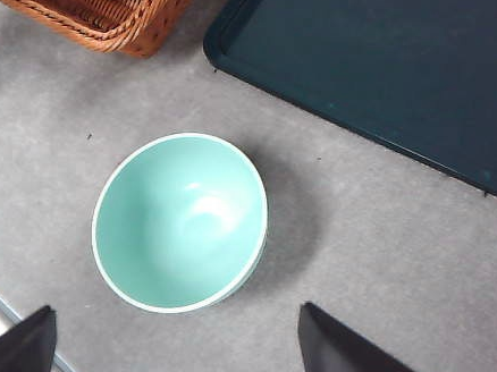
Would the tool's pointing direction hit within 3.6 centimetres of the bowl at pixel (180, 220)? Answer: No.
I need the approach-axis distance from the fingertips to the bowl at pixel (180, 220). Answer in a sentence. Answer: Only counting the approach direction, the bowl at pixel (180, 220) is forward of the fingertip plane by 24.3 centimetres.
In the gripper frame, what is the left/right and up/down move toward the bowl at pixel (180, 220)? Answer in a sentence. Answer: The alignment correction needed for the bowl at pixel (180, 220) in the gripper frame is 0.3 centimetres right and 8.0 centimetres down.
